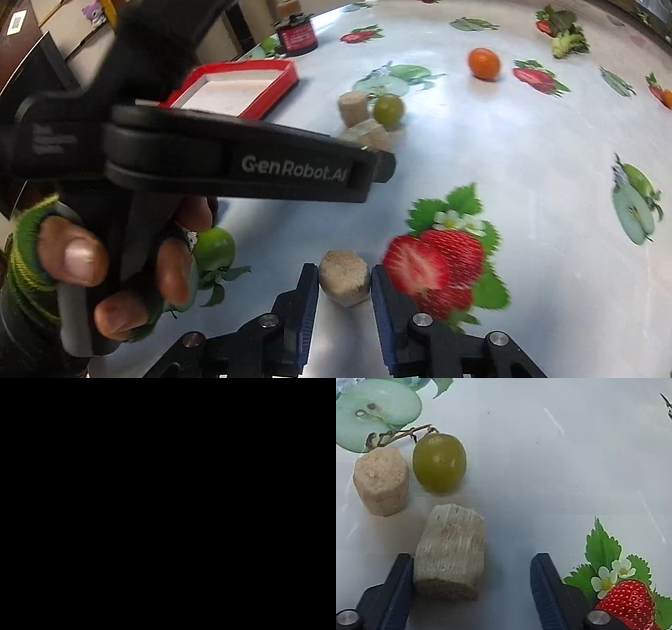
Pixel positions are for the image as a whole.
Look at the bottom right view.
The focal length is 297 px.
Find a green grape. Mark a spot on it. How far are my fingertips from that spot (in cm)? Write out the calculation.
Where the fingertips would meet: pixel (472, 561), depth ≈ 13.1 cm
Green grape: pixel (440, 463), depth ≈ 13.2 cm
Forward = object depth - fingertip depth = 13.2 - 13.1 = 0.1 cm
Right of the fingertips ≈ -1.4 cm
Down from the fingertips ≈ -4.4 cm
Straight-line distance = sqrt(forward^2 + right^2 + down^2) = sqrt(0.1^2 + (-1.4)^2 + (-4.4)^2) = 4.6 cm
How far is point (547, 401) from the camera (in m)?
0.19
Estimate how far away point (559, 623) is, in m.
0.08
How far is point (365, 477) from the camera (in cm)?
11.6
